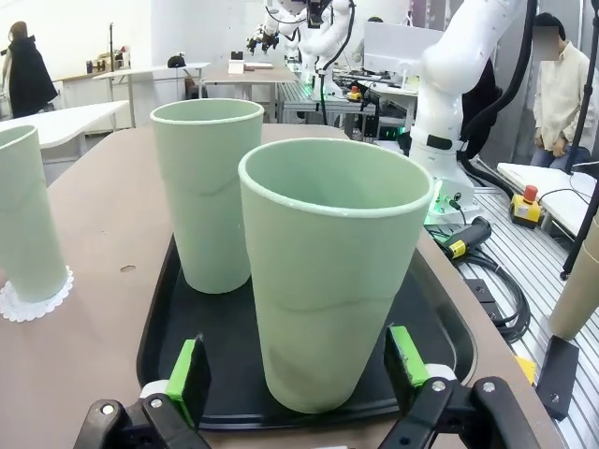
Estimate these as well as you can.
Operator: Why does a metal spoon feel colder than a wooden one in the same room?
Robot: Metal conducts heat away from your hand faster than wood does.
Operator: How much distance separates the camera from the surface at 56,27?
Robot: The surface at 56,27 lies at roughly 3148 mm from the camera.
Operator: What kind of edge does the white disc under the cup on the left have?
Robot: A scalloped, lacy edge
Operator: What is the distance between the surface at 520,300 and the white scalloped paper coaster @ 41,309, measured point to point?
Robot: The distance separating the surface at 520,300 and the white scalloped paper coaster @ 41,309 is roughly 680 mm.
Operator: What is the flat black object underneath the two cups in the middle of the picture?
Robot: A black tray
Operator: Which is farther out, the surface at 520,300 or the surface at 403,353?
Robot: Of the two, the surface at 520,300 and the surface at 403,353, the farther is the surface at 520,300.
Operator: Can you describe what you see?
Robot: Pale green cups stand on a brown table, two of them on a black tray in front of my gripper, with white robot arms, desks and people in the room behind.
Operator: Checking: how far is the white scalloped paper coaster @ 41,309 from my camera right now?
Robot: The camera sees the white scalloped paper coaster @ 41,309 at a depth of 253 mm.
